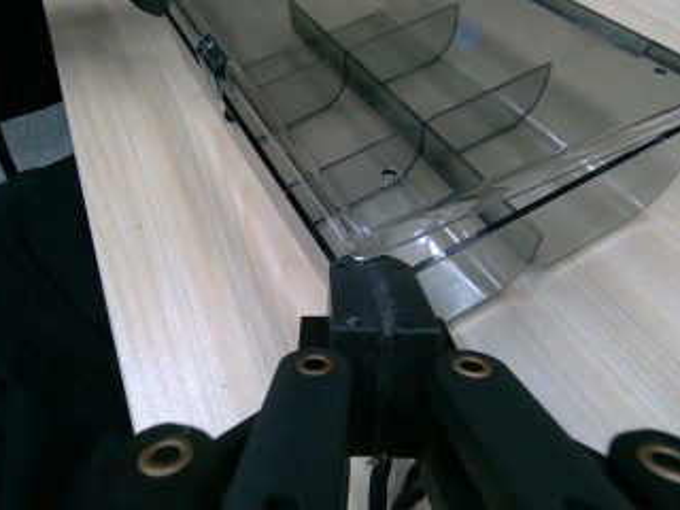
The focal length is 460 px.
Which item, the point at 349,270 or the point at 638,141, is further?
the point at 638,141

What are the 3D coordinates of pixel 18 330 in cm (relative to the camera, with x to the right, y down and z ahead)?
(-18.2, 4.3, 25.2)

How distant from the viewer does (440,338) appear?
0.247 feet

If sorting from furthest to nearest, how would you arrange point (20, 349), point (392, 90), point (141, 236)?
point (20, 349), point (392, 90), point (141, 236)

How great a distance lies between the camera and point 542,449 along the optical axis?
5.3 centimetres

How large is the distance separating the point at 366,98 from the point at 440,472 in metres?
0.187

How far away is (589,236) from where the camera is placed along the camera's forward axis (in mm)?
162

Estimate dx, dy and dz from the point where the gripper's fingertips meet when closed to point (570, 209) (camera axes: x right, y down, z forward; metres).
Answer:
(0.062, -0.020, 0.021)

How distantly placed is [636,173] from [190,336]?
5.91 inches

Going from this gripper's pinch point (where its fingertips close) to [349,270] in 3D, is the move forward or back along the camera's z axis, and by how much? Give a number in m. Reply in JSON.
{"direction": "back", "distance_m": 0.019}

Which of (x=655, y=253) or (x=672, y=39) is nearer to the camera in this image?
(x=655, y=253)

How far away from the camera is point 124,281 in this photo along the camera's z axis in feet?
0.579

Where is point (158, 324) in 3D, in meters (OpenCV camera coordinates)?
(-0.066, 0.025, 0.165)

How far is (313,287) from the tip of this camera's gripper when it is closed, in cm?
5.5

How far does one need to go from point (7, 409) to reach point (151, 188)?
0.454ft

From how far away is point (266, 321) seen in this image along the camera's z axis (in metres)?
0.161

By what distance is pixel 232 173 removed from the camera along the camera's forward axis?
205mm

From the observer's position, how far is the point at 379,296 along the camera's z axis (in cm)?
8.5

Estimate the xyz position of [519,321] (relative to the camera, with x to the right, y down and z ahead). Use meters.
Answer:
(0.058, 0.022, 0.152)

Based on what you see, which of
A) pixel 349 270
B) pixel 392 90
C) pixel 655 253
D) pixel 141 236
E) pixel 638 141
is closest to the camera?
pixel 349 270

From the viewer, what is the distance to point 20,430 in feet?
0.722

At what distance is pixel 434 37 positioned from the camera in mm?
242

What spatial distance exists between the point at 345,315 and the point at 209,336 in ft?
0.313

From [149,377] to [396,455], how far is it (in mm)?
106

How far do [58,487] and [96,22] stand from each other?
0.282m

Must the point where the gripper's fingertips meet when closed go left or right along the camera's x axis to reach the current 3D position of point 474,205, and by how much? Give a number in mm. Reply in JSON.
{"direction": "right", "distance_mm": 26}

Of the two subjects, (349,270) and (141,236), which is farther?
(141,236)
